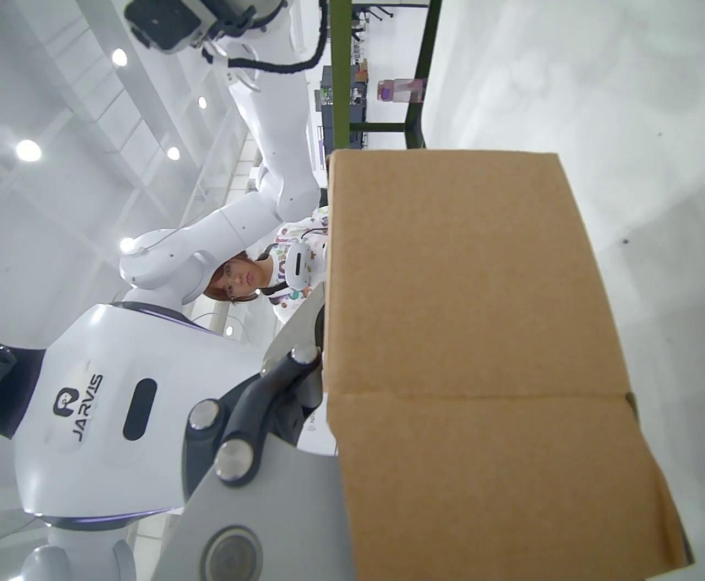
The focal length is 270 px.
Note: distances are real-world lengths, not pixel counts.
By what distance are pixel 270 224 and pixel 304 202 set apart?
0.262 ft

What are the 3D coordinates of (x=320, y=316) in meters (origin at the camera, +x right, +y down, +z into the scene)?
(-0.010, 0.016, 0.101)

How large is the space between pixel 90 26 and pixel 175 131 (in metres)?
1.684

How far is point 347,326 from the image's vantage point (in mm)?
62

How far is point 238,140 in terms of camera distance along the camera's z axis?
571.0 cm

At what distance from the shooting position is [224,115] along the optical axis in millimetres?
5501

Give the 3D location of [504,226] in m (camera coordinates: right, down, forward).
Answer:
(0.045, -0.014, 0.071)

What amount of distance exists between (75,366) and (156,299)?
0.492ft

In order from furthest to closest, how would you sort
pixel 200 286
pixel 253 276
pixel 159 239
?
pixel 253 276
pixel 200 286
pixel 159 239

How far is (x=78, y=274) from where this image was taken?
339.4 cm

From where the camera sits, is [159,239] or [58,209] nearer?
[159,239]

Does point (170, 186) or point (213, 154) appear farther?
point (213, 154)

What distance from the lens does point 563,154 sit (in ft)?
0.524

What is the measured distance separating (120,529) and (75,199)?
4667mm

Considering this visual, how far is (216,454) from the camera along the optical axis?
0.060 metres

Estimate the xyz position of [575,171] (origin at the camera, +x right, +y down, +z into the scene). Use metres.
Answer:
(0.143, -0.064, 0.151)

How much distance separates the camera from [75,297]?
337.6cm

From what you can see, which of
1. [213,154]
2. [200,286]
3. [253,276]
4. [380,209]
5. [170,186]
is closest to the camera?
[380,209]

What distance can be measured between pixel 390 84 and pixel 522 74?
0.755 metres

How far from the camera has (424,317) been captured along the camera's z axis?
0.205 feet

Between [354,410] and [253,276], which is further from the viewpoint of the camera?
[253,276]

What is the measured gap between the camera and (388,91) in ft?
2.621

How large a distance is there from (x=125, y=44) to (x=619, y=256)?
5433mm
